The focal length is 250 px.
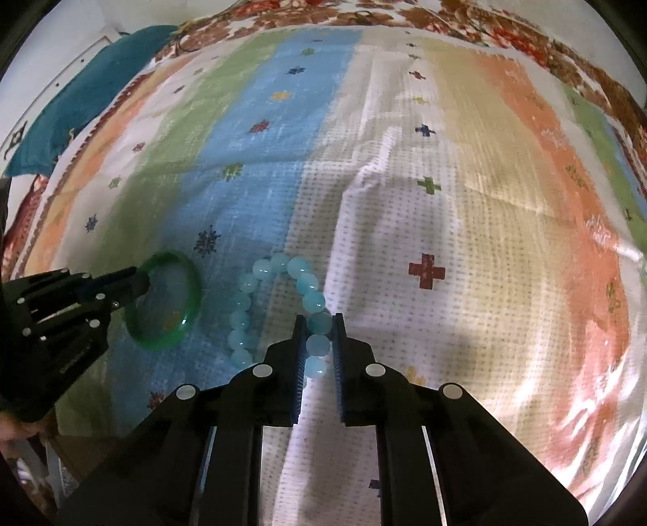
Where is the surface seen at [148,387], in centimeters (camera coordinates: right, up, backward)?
(-11.6, -8.2, -12.1)

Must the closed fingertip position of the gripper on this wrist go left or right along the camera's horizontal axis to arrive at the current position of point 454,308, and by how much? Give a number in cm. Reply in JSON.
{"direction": "right", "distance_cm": 6.7}

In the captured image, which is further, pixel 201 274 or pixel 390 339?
pixel 201 274

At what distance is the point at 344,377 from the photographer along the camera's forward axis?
0.08 m

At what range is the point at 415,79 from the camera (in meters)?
0.20

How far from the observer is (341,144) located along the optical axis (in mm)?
166

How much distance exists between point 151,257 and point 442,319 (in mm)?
198

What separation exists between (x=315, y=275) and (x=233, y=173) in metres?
0.11

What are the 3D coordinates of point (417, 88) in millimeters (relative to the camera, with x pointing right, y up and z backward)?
(95, 177, -190)

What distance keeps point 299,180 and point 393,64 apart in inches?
8.35

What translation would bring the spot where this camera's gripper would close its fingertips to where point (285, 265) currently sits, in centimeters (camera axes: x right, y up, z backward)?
(-2.1, 3.6, -0.7)

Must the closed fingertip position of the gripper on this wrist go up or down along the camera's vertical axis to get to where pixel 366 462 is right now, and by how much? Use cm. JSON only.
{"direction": "down", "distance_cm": 6.0}

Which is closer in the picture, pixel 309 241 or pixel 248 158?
pixel 309 241

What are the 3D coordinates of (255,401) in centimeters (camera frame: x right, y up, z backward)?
(-2.0, -4.1, -6.5)

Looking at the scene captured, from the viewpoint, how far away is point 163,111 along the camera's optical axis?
9.67 inches

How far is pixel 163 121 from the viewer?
23.3 centimetres

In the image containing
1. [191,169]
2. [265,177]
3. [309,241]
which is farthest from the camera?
[191,169]

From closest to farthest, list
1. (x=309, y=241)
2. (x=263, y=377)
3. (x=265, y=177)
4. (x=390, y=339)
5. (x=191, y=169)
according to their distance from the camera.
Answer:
(x=263, y=377)
(x=390, y=339)
(x=309, y=241)
(x=265, y=177)
(x=191, y=169)

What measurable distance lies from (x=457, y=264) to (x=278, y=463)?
0.471 feet

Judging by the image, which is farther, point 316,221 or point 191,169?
point 191,169

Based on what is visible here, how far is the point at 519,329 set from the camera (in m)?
0.10

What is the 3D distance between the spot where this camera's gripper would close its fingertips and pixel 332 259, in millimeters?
39

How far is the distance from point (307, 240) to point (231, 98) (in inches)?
8.46

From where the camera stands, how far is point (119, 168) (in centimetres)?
21.5

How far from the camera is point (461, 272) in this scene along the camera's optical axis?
0.12 metres

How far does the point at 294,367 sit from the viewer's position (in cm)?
8.2

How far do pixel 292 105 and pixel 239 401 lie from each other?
23.3 cm
